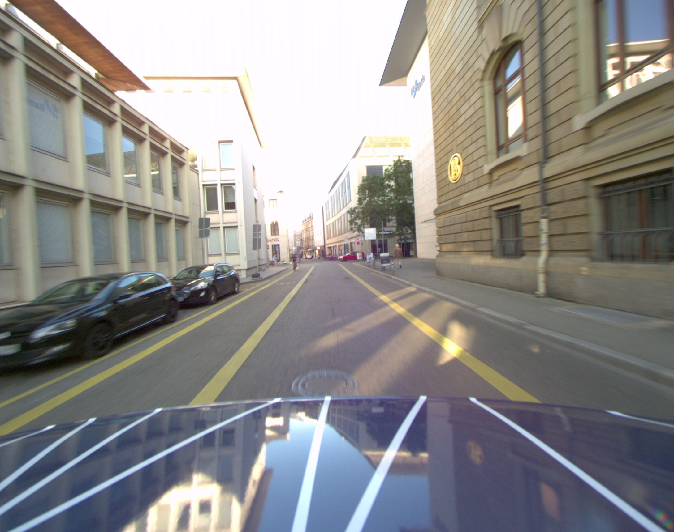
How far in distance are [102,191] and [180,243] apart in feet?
20.8

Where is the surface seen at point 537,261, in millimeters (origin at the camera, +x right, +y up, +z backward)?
(5308, 136, -7676)

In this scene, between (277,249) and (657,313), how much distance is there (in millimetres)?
46361

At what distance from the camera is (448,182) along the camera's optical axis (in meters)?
12.7

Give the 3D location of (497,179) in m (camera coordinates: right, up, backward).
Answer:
(5.28, 2.88, -9.37)

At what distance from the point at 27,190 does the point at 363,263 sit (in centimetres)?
2584

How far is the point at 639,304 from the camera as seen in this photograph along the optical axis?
17.4 feet

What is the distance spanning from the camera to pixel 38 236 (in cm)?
860

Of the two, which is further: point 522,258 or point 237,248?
point 237,248

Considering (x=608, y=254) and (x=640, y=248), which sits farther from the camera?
(x=608, y=254)

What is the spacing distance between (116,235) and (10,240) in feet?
13.3

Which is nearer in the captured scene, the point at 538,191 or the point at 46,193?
the point at 538,191

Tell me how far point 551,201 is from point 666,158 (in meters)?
2.31

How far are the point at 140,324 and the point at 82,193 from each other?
24.2 feet

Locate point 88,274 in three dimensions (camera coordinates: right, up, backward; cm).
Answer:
(-905, -30, -996)

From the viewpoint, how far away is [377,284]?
13882 mm

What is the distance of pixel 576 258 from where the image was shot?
6616 millimetres

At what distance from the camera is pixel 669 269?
491 centimetres

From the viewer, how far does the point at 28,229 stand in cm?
795

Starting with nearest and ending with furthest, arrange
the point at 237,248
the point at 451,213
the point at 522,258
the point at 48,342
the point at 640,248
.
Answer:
the point at 48,342 → the point at 640,248 → the point at 522,258 → the point at 451,213 → the point at 237,248

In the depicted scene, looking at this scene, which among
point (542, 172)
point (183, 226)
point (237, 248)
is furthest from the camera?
point (237, 248)

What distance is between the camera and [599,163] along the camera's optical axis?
18.8ft

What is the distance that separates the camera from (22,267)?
7942 millimetres
